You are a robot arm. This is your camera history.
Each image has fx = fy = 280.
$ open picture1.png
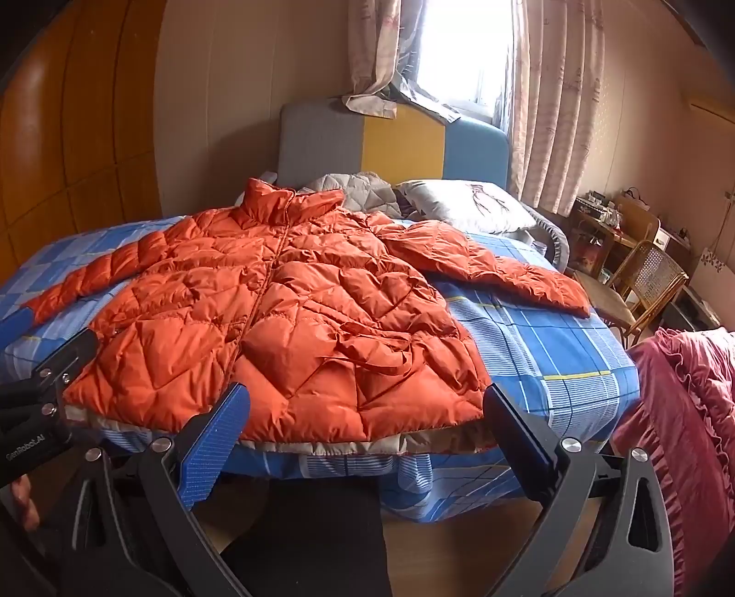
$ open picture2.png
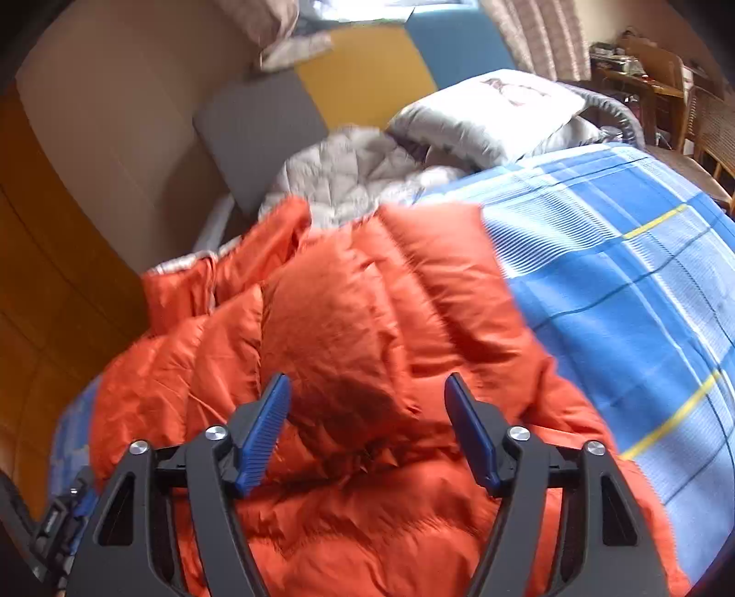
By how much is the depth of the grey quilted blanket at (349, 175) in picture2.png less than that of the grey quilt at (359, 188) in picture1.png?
37.3 centimeters.
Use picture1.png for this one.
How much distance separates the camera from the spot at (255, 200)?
54.7 centimeters.
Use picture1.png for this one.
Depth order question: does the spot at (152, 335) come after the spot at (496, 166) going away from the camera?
No.
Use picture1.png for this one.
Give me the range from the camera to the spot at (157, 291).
32.2 centimeters.
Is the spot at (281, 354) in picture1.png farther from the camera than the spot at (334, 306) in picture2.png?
Yes.
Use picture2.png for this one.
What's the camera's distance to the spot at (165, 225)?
113.2 centimeters.
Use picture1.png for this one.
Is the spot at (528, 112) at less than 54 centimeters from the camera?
No.
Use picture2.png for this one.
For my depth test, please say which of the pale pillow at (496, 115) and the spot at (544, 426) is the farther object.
The pale pillow at (496, 115).
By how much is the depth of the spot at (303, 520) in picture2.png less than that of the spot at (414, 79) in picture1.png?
97.6 centimeters.
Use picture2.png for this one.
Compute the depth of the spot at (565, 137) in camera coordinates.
51.2 centimeters.
